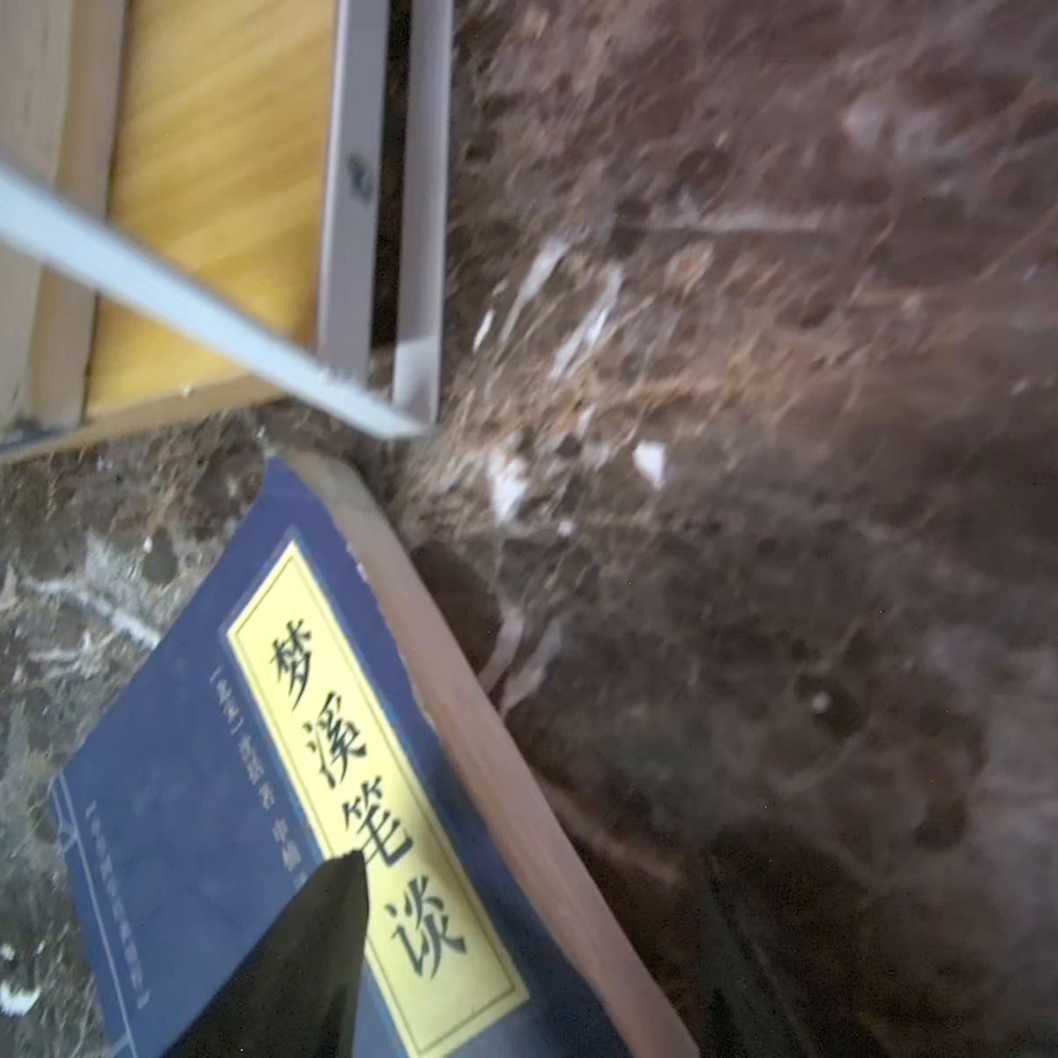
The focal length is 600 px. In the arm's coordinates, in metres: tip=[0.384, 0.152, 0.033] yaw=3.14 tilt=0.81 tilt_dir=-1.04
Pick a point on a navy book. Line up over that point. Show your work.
Navy book: pixel (260, 758)
Where the gripper would land: (514, 887)
Error right in the image ≈ -0.062 m
Error up in the image ≈ 0.015 m
Image right, in the arm's axes = (cos(yaw), sin(yaw)) = (cos(3.14), sin(3.14)) = (-1.000, 0.002)
Image up, in the arm's axes = (-sin(yaw), cos(yaw)) = (-0.002, -1.000)
Move = error right · image right + error up · image up = -0.062 · (-1.000, 0.002) + 0.015 · (-0.002, -1.000) = (0.062, -0.015) m
New position = tip + move = (0.384, 0.152) + (0.062, -0.015) = (0.446, 0.137) m
Distance to move = √(0.062² + (-0.015)²) = 0.064 m
Lined up before the move (within 0.02 m)? 0.064 ≥ 0.02, so no
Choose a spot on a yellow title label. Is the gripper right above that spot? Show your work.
Yellow title label: pixel (449, 979)
Where the gripper would land: (514, 887)
Error right in the image ≈ -0.013 m
Error up in the image ≈ -0.015 m
Image right, in the arm's axes = (cos(yaw), sin(yaw)) = (cos(3.14), sin(3.14)) = (-1.000, 0.002)
Image up, in the arm's axes = (-sin(yaw), cos(yaw)) = (-0.002, -1.000)
Move = error right · image right + error up · image up = -0.013 · (-1.000, 0.002) + (-0.015) · (-0.002, -1.000) = (0.013, 0.015) m
New position = tip + move = (0.384, 0.152) + (0.013, 0.015) = (0.397, 0.167) m
Distance to move = √(0.013² + 0.015²) = 0.01985 m
Lined up (within 0.02 m)? 0.01985 < 0.02, so yes
